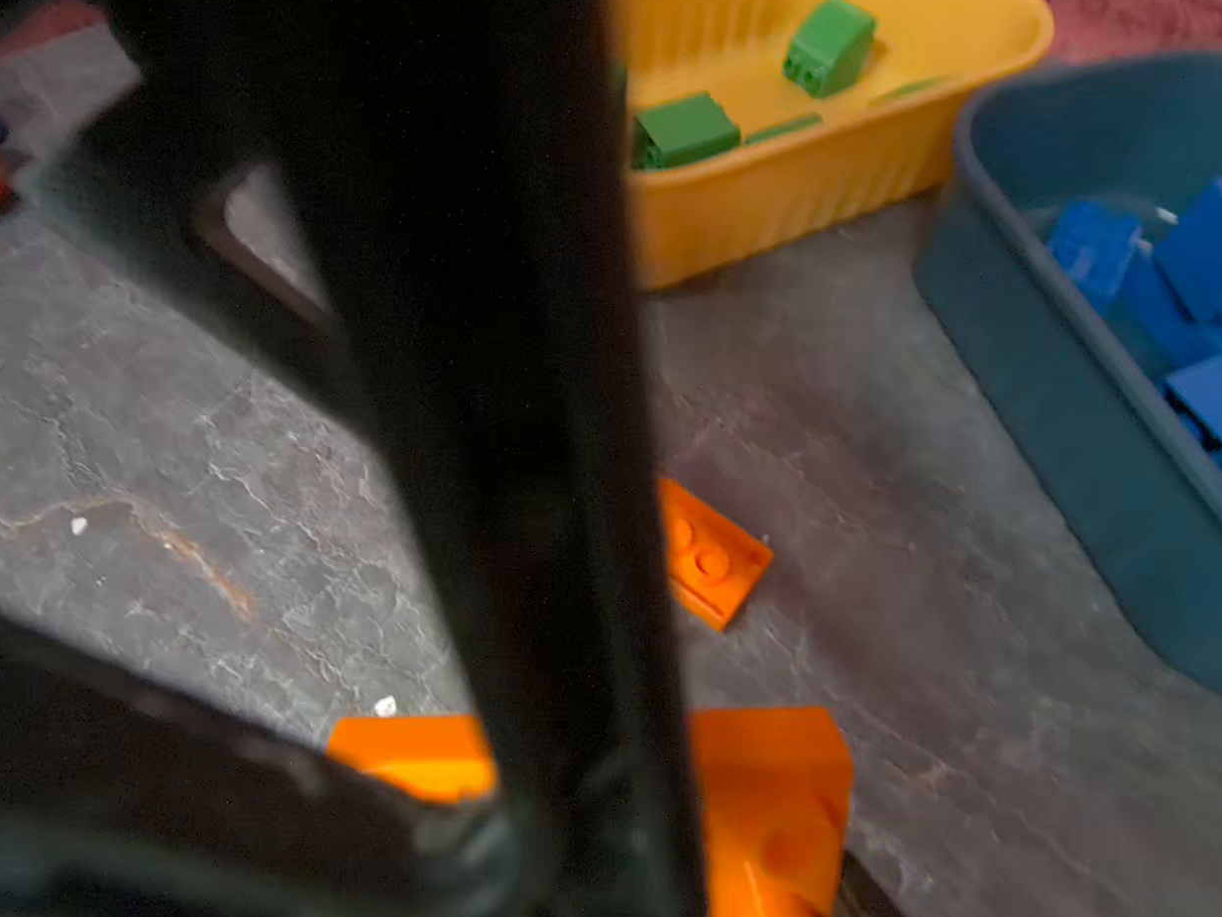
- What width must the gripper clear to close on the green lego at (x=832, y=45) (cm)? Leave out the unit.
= 3.9
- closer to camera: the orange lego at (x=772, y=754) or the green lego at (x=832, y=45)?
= orange lego
